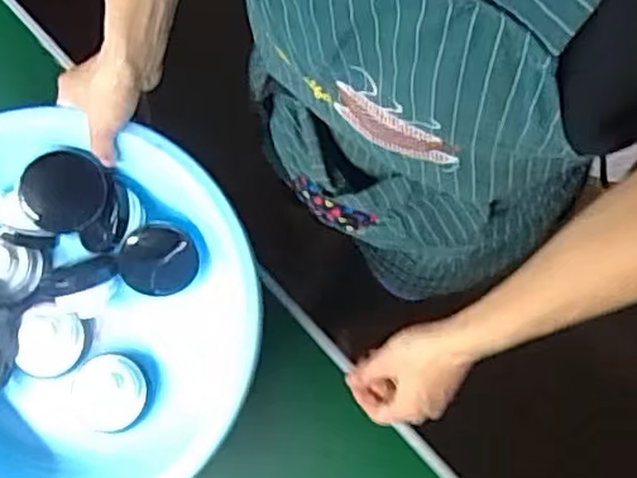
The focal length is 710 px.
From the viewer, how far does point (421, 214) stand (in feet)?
1.976

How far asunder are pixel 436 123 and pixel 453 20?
9.6cm

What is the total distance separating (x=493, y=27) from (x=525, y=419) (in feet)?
5.823

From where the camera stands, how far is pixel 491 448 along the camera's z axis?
1891 mm

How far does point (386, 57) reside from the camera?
0.338m

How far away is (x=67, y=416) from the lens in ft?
2.310

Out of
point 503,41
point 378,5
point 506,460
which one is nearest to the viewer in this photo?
point 503,41

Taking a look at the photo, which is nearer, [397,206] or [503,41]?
[503,41]

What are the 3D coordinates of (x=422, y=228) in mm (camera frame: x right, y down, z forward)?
(88, -9, 610)

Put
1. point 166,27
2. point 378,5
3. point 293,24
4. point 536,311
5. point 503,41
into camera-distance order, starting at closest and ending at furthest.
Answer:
point 503,41 < point 378,5 < point 293,24 < point 536,311 < point 166,27

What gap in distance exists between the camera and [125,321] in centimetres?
72.0

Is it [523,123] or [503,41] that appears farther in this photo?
[523,123]

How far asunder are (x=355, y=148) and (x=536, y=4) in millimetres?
358

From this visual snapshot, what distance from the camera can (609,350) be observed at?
1.837 meters

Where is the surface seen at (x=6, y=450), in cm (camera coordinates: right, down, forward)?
(-29.8, 20.2, 66.9)

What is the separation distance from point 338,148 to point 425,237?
4.18 inches

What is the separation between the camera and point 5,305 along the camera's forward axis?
688 mm

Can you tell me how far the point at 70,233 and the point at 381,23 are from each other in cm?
51.0

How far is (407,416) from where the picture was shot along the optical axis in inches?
24.81

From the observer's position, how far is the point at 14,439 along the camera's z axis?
682 millimetres

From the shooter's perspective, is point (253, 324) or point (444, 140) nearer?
point (444, 140)

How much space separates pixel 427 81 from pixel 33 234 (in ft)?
1.675

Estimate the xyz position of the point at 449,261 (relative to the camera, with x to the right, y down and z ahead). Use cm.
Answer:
(13.1, 2.2, 72.2)
